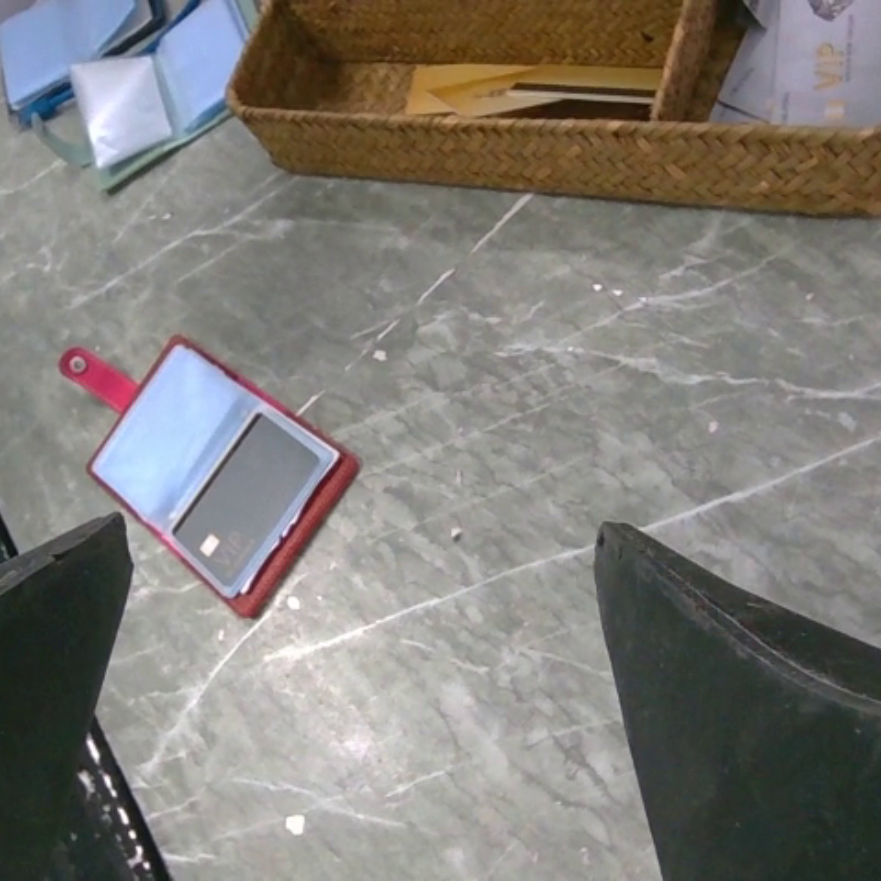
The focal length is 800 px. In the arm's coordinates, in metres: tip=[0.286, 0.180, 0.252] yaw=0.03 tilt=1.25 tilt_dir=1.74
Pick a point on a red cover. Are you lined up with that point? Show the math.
Red cover: at (96, 377)
Spot straight below the gripper: (583, 649)
Error right in the picture ≈ -0.300 m
Error up in the picture ≈ 0.183 m
Picture right, in the arm's axes = (cos(yaw), sin(yaw)) = (cos(0.03), sin(0.03)) = (1.000, 0.030)
Picture up, in the arm's axes = (-sin(yaw), cos(yaw)) = (-0.030, 1.000)
Move = error right × picture right + error up × picture up = -0.300 × (1.000, 0.030) + 0.183 × (-0.030, 1.000) = (-0.305, 0.174) m
New position = tip + move = (0.286, 0.180) + (-0.305, 0.174) = (-0.019, 0.354) m
Distance to move = √((-0.305)² + 0.174²) = 0.351 m
Lined up (within 0.02 m)? 0.351 ≥ 0.02, so no
